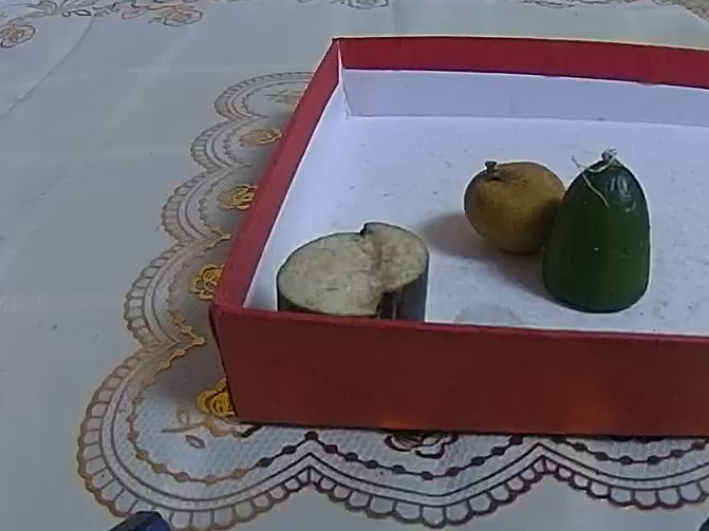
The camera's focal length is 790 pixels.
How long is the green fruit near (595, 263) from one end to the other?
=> It's about 4.0 cm long.
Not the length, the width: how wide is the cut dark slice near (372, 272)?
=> Maybe 3.3 cm.
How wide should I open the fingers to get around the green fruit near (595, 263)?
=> 2.6 cm
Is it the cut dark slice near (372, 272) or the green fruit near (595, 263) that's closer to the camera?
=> I'd say the cut dark slice.
